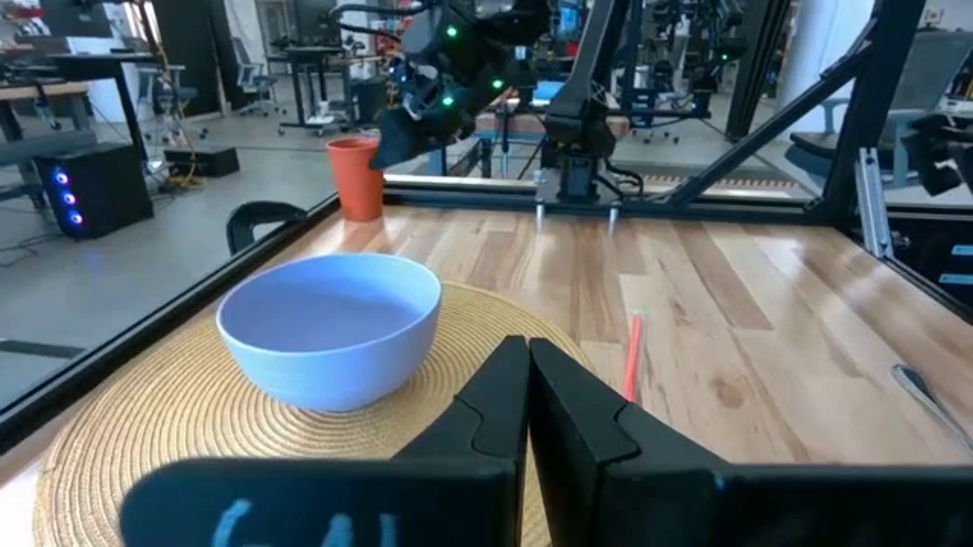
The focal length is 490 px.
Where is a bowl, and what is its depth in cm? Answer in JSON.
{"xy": [326, 321], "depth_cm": 39.7}
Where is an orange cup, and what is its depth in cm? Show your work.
Position in the image: (359, 181)
Edges: (335, 182), (382, 175)
Size in pixels = sqrt((382 - 335)**2 + (182 - 175)**2) = 48 px
Real size ~ 6.6 cm
Depth = focal length * real size / size in pixels = 490 * 6.6 / 48 = 67.4 cm
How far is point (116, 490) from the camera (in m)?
0.28
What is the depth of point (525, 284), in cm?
53.2
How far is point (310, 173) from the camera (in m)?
4.33
